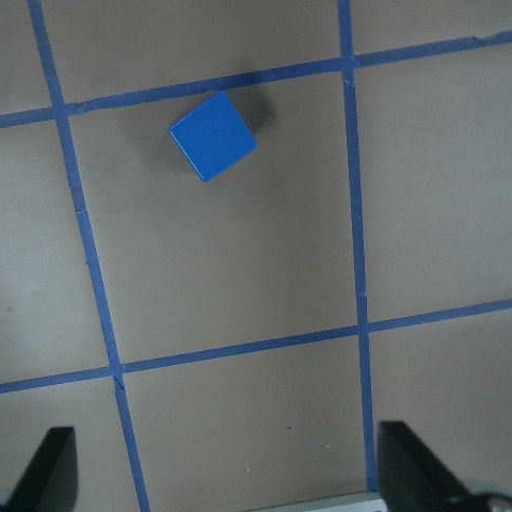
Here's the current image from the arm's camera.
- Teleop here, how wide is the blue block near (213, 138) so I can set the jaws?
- I'd estimate 0.048 m.
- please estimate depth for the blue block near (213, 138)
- It's 0.368 m away.
